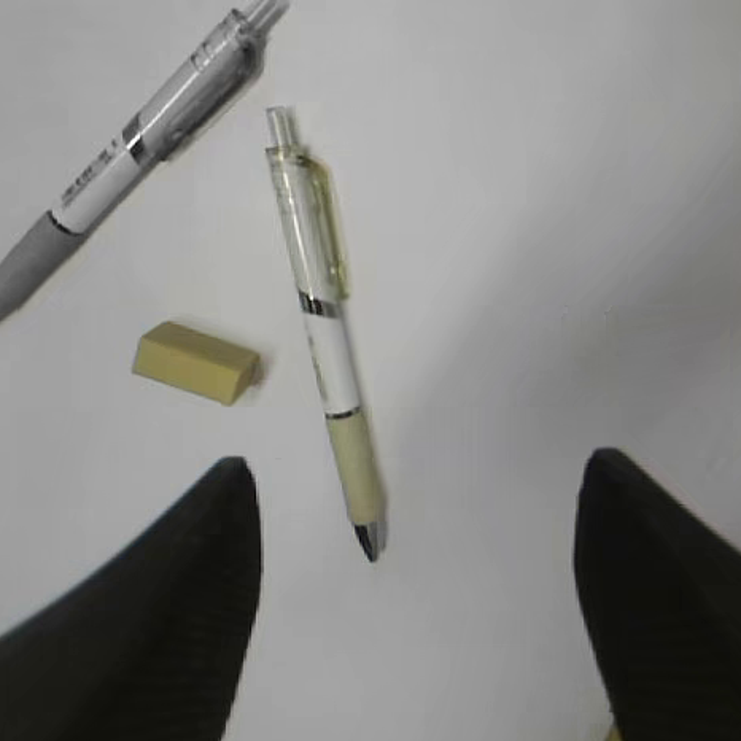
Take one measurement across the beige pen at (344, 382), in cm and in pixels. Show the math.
True size ≈ 14.8 cm
Edges: (285, 108), (381, 553)
Apparent size = √((381 − 285)² + (553 − 108)²) = 455 px
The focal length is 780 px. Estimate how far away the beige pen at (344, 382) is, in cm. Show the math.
Depth = focal length × true size ÷ apparent size = 780 × 14.8 ÷ 455 = 25.4 cm
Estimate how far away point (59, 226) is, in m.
0.236
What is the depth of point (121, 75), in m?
0.230
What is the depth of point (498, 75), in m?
0.224
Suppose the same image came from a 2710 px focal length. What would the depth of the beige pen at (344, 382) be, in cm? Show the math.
Depth = focal length × true size ÷ apparent size = 2710 × 14.8 ÷ 455 = 88.1 cm
